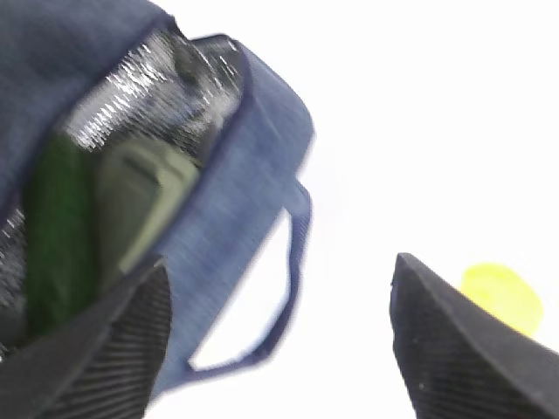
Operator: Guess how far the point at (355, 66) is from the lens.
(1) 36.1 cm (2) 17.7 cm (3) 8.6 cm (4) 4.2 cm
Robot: 1
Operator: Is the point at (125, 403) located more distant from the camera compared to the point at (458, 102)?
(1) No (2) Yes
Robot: 1
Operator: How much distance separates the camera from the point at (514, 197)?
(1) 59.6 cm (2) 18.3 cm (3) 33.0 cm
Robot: 3
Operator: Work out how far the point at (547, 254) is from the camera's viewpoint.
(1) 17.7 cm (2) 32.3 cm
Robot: 2
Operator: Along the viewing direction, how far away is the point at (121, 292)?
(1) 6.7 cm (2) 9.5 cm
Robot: 2
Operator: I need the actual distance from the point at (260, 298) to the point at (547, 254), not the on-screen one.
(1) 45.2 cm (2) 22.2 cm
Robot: 2
